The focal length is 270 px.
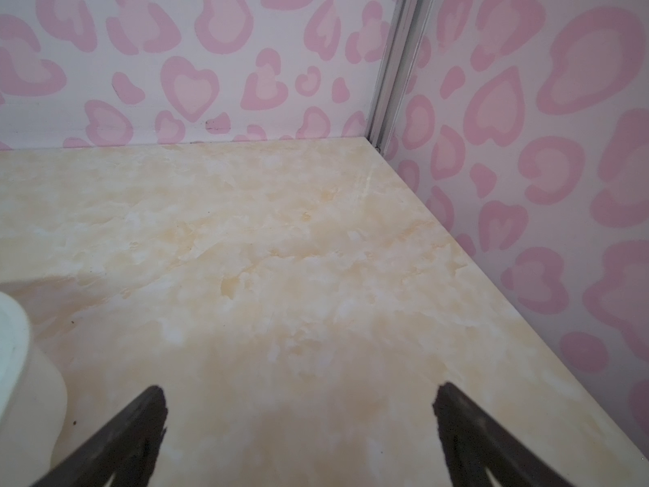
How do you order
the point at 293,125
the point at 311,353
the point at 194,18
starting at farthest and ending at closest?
the point at 293,125 > the point at 194,18 > the point at 311,353

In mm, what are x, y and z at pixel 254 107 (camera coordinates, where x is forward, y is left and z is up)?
(400, 106, 191)

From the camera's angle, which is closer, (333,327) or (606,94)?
(333,327)

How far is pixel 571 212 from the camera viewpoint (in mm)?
267

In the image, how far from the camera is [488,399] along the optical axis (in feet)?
0.65

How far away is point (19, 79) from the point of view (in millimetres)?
284

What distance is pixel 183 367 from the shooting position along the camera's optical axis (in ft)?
0.54

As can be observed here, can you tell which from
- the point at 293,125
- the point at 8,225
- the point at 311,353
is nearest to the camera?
the point at 311,353

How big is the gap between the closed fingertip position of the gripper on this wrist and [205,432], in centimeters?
9.0

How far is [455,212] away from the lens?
37.9cm

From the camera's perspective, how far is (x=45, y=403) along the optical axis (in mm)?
126

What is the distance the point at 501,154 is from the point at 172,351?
0.36 meters

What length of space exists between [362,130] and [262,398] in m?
0.44

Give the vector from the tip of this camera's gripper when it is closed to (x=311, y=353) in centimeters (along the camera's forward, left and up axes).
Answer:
(9.8, 0.0, -2.2)

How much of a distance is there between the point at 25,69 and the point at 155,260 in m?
0.29

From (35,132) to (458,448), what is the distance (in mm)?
515

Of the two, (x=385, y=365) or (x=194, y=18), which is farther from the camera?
(x=194, y=18)

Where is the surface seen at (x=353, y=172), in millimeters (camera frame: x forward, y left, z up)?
(374, -37, 90)

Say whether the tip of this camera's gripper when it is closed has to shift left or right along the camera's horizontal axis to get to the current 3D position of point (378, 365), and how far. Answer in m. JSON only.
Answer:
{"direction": "right", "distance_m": 0.048}

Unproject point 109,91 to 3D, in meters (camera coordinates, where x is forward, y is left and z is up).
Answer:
(0.323, 0.276, 0.183)

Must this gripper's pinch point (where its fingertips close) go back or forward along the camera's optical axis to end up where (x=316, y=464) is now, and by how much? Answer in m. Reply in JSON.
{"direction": "forward", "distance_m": 0.056}

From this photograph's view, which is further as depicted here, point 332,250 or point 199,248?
point 332,250

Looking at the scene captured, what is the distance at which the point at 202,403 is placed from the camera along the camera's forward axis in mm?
154

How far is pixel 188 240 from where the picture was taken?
0.24 meters

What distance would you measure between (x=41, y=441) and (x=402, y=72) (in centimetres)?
51.1

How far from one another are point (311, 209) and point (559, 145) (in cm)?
23.5

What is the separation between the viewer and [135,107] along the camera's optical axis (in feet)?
1.13
